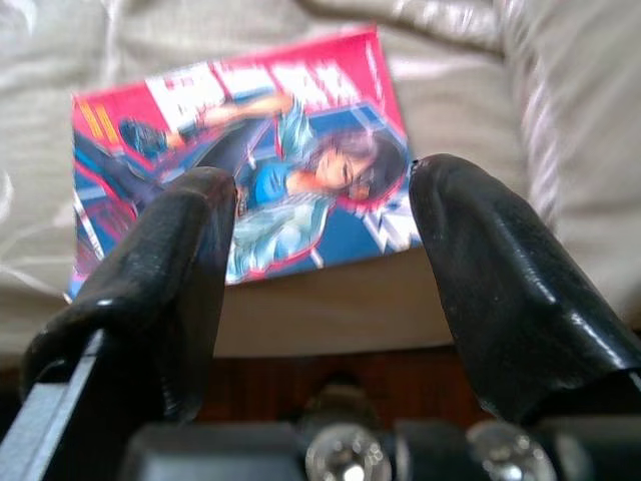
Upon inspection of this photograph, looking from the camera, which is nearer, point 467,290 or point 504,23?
point 467,290

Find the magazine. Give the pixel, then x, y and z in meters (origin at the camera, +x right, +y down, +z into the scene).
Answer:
[249, 160], at (-0.042, -0.048, 0.246)

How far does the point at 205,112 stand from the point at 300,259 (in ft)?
0.387

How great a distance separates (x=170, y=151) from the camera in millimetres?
255

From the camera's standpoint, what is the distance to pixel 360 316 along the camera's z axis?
0.244 m

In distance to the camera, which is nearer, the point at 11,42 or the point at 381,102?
the point at 381,102

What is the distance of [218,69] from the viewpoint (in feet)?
0.878

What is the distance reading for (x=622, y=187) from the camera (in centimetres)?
16.0

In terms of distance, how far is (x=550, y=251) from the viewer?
0.061 m

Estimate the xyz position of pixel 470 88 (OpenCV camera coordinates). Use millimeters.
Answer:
(93, -91, 240)

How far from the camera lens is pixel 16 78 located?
28.9 centimetres

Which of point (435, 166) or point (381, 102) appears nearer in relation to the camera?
point (435, 166)

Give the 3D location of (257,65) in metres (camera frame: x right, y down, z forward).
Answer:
(-0.040, -0.115, 0.263)

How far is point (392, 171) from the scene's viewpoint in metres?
0.232

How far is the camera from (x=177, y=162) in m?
0.253

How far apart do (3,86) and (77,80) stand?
0.057 meters

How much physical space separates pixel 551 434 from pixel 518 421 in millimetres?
14

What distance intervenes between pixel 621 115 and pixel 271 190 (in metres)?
0.173
